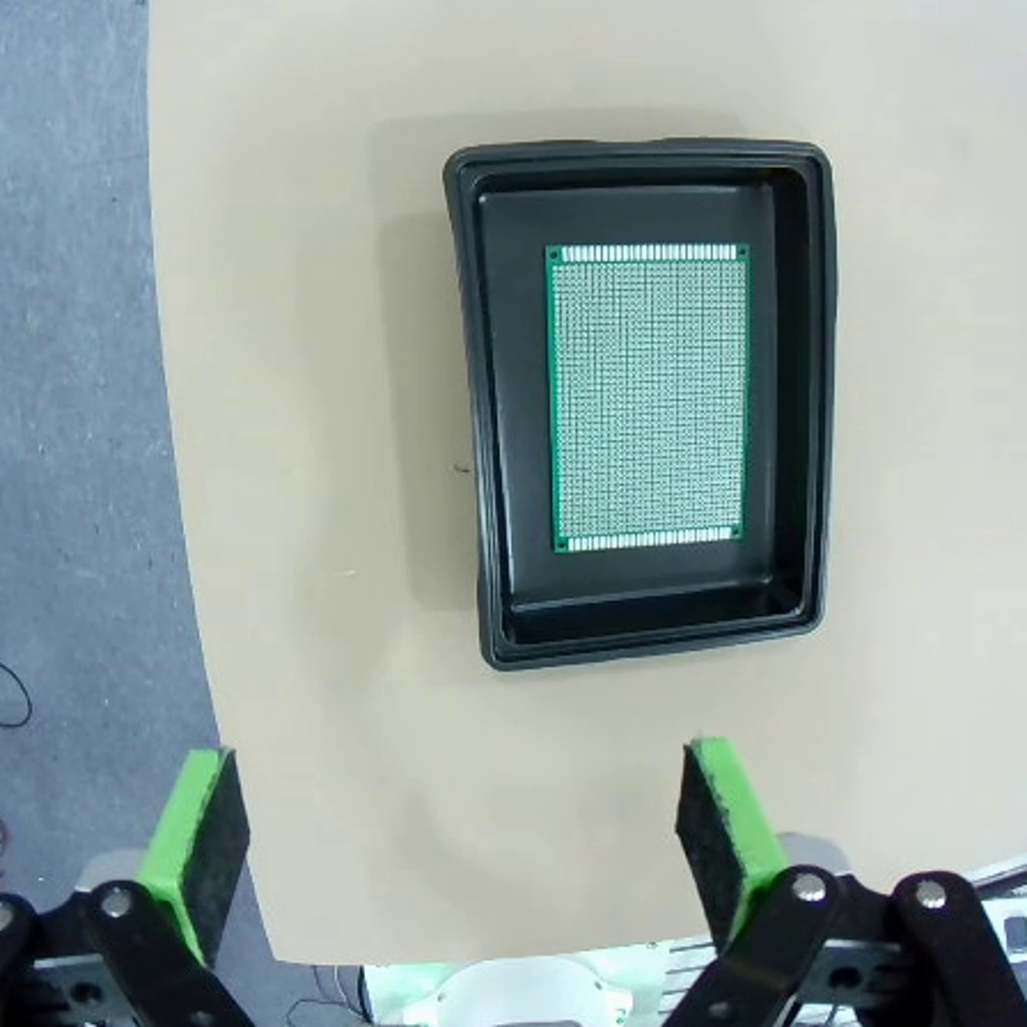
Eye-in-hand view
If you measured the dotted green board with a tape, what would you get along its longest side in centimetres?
Approximately 11.8 cm.
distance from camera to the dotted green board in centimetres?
Approximately 30.3 cm.
